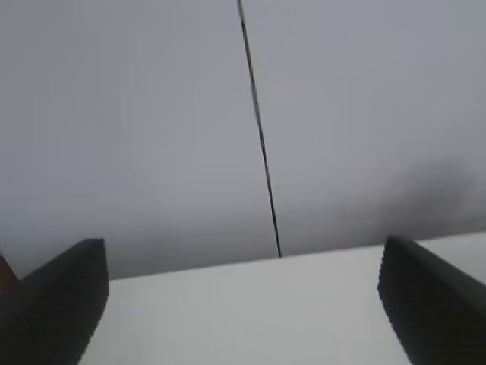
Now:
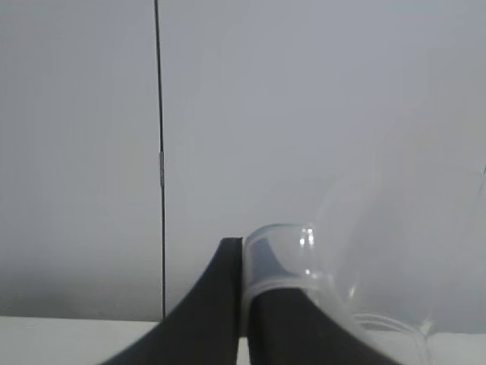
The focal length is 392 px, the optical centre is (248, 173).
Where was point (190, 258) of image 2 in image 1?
[299, 193]
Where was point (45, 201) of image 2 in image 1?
[152, 162]
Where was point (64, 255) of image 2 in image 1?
[178, 210]
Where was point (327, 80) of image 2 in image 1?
out of view
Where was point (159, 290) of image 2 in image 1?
[271, 227]
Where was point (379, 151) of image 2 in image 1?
out of view
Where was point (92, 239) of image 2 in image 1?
[202, 190]
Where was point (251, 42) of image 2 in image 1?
out of view
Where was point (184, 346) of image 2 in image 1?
on the gripper
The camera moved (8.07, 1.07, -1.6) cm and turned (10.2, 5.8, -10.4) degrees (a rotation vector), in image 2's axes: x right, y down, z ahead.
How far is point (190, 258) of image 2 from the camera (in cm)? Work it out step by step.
In image 1: (299, 193)
Lens distortion: small
Corrected for the turn = (299, 193) rotated by (-10.2, -5.8, 10.4) degrees = (249, 269)
Disparity in x = 249 − 190 = 59 px
Pixels from centre = 249 − 248 = 1 px
Depth = (focal length × move right − pixels from centre × move ahead) / disparity = (392 × 8.07 − 1 × (-1.6)) / 59 = (3163.44 − (-1.6)) / 59 = 3165.04 / 59 = 53.6 cm
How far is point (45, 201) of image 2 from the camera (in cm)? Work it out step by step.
In image 1: (152, 162)
Lens distortion: small
Corrected for the turn = (152, 162) rotated by (-10.2, -5.8, 10.4) degrees = (105, 211)
Disparity in x = 105 − 45 = 60 px
Pixels from centre = 105 − 248 = -143 px
Depth = (focal length × move right − pixels from centre × move ahead) / disparity = (392 × 8.07 − (-143) × (-1.6)) / 60 = (3163.44 − 228.8) / 60 = 2934.64 / 60 = 48.9 cm
